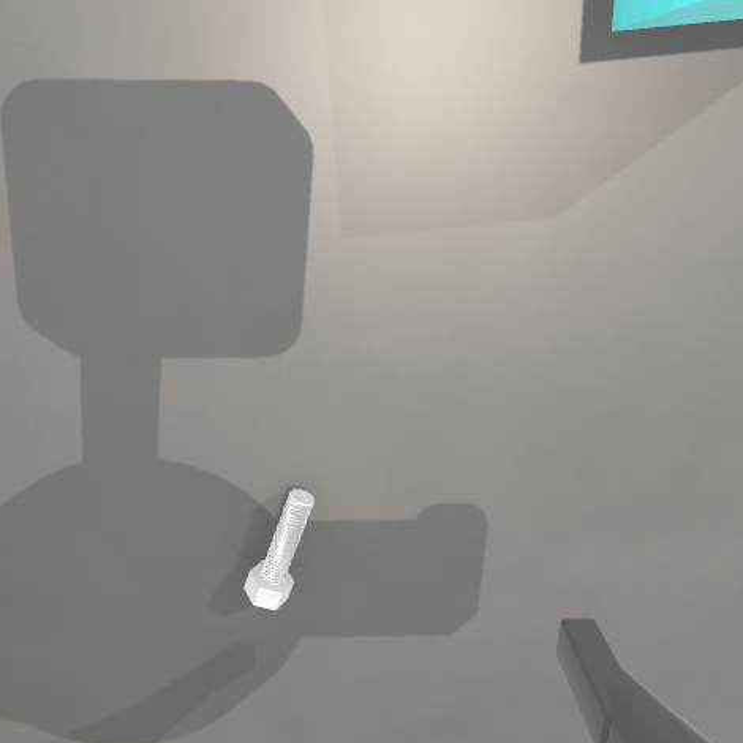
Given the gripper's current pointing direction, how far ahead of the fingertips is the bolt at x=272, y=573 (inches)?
1.4 in

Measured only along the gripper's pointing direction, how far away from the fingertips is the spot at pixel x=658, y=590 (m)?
0.047 m

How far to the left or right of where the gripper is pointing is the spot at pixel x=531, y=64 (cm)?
4.6 cm right

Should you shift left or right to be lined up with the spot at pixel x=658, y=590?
Right

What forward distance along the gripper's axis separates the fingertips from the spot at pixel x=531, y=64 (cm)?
4.1 cm

